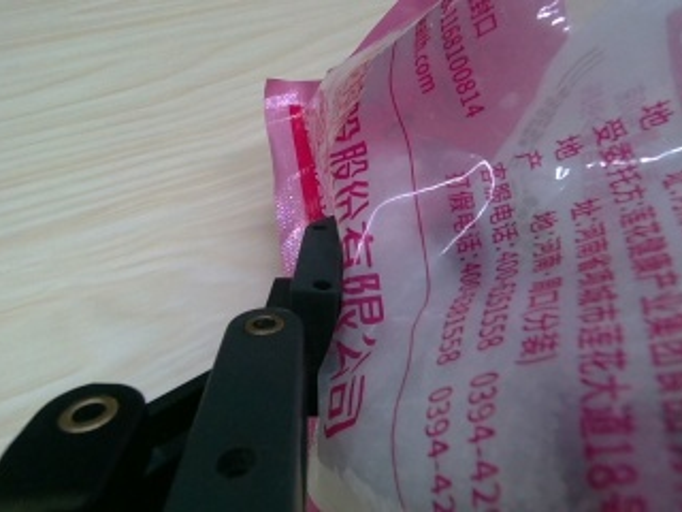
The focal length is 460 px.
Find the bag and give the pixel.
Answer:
(572, 265)

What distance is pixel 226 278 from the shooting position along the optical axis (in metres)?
0.163

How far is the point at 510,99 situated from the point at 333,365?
0.209 feet

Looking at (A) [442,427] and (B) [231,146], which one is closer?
(A) [442,427]

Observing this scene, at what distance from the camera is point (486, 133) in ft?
0.306

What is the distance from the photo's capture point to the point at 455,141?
9.6cm

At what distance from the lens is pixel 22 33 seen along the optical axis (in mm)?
231

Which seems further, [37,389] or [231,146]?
[231,146]

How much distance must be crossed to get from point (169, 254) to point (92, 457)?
0.120 metres

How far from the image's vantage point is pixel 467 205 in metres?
0.093

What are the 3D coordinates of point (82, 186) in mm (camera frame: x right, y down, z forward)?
(-99, -27, 181)

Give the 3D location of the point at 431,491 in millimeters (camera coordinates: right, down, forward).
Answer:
(13, 33, 63)

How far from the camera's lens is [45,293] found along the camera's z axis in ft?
0.514

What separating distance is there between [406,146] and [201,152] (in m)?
0.121

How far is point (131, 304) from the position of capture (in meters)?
0.156

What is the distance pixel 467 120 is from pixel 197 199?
11.9 cm

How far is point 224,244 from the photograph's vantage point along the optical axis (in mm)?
170

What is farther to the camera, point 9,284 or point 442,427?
point 9,284
